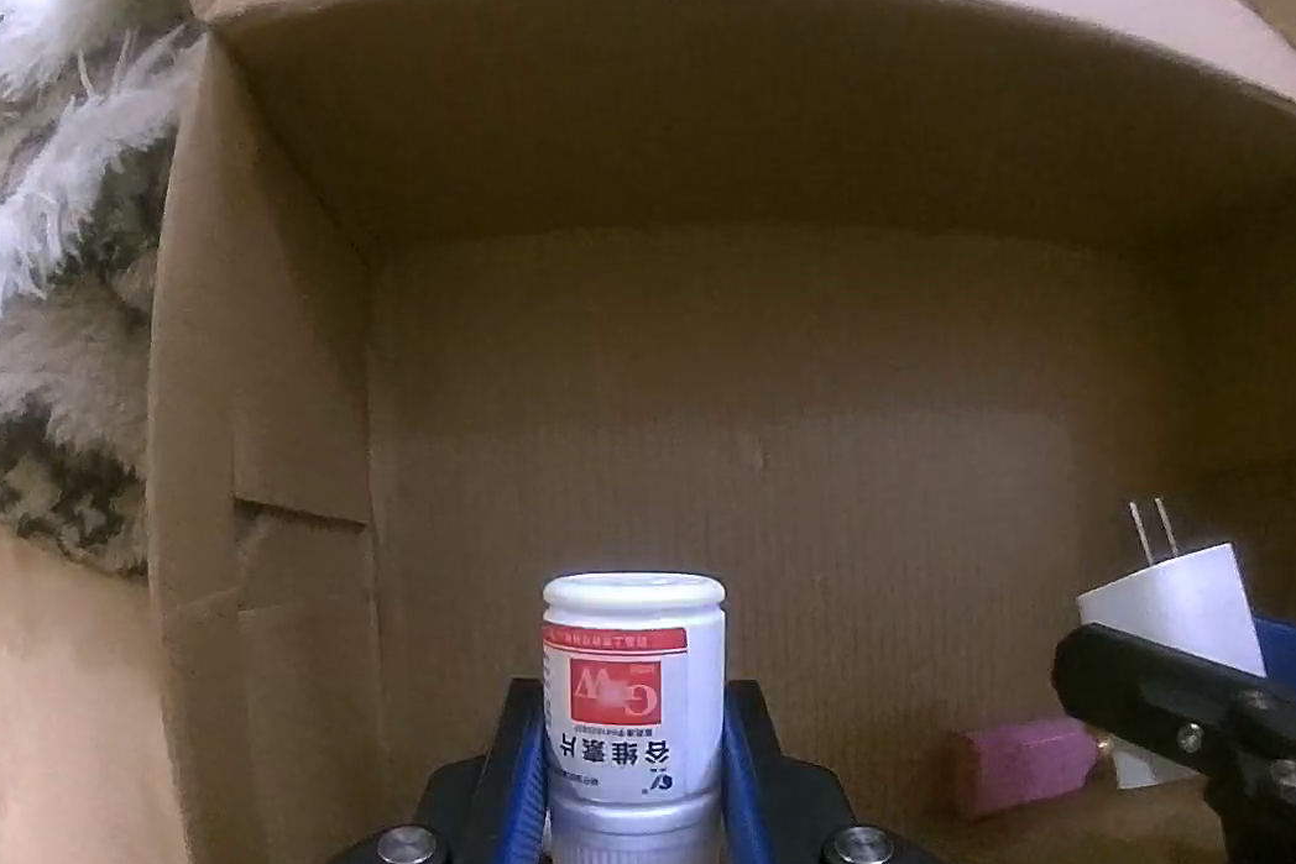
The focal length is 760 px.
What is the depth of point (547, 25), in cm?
11.4
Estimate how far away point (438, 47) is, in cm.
11.6
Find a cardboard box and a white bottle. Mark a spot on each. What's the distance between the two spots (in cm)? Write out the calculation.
Cardboard box: pixel (797, 158), depth ≈ 16.8 cm
White bottle: pixel (631, 644), depth ≈ 9.9 cm
Offset in the image plane ≈ 10.9 cm
Depth offset = 16.8 − 9.9 = 6.9 cm
Distance = √(offset in the image plane² + depth offset²) = √(10.9² + 6.9²) = 12.9 cm
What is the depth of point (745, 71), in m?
0.13
